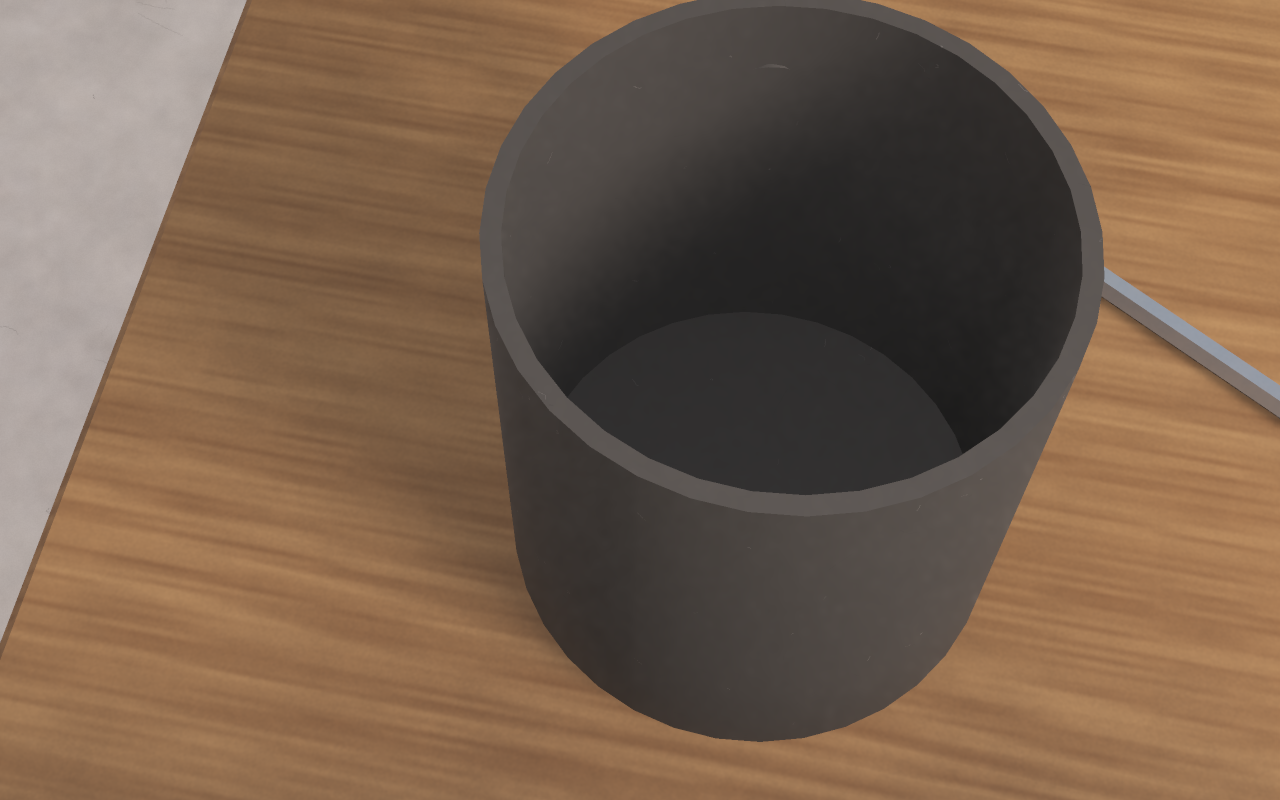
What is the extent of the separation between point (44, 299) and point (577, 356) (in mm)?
1015

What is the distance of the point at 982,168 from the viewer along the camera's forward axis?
287mm

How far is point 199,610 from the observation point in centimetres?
33.0

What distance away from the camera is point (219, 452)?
1.133 ft

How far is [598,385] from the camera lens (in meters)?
0.348

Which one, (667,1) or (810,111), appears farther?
(667,1)

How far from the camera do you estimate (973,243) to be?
302mm

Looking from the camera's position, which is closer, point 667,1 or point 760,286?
point 760,286

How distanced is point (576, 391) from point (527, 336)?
4.5 centimetres

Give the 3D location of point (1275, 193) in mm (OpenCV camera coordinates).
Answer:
(128, -42, 375)

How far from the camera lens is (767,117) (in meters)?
0.302

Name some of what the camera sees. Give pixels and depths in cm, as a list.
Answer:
- mug (777,343): 35.3 cm

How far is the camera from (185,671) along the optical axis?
12.79 inches

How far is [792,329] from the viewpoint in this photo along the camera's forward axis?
354mm

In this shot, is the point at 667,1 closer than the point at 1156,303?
No

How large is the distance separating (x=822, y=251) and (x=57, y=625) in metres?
0.151

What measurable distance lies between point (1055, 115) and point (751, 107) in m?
0.109

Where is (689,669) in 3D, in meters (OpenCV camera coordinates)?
(0.008, 0.043, 0.294)
